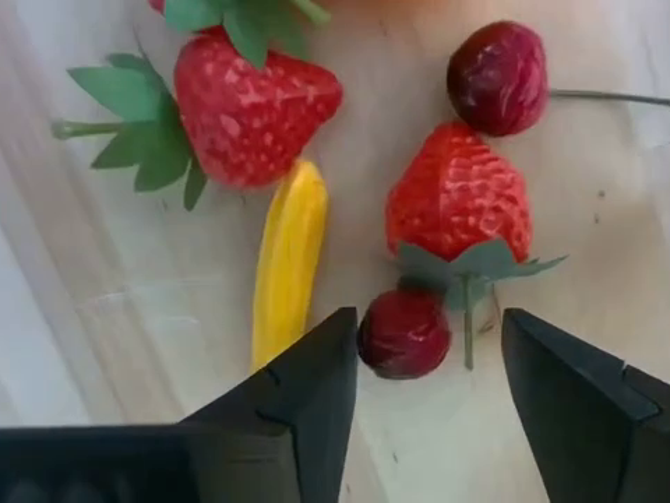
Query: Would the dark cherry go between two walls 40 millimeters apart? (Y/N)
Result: Y.
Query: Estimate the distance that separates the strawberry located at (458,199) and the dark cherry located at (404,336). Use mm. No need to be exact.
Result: 32 millimeters.
